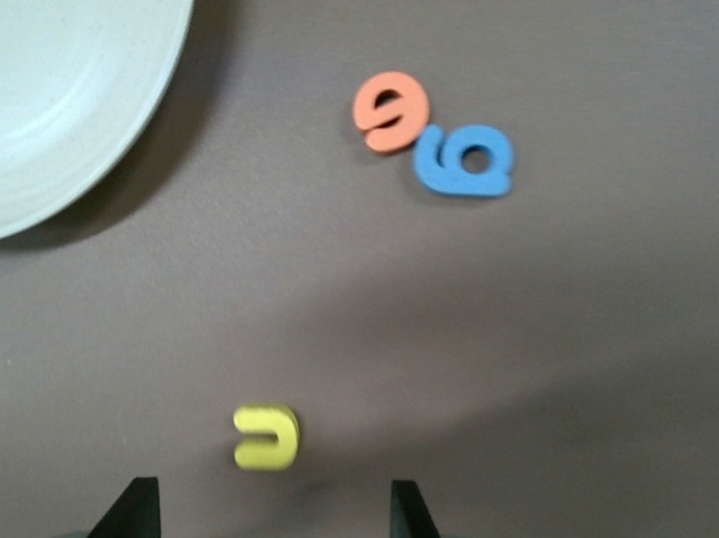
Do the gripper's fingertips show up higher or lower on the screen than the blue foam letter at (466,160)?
Lower
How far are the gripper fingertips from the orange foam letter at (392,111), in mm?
About 137 mm
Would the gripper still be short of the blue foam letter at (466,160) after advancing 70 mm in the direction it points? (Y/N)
N
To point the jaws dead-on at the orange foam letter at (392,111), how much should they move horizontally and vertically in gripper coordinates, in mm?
39 mm right, 129 mm up
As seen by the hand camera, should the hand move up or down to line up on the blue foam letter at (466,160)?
Up
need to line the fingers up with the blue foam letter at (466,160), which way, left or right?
Right
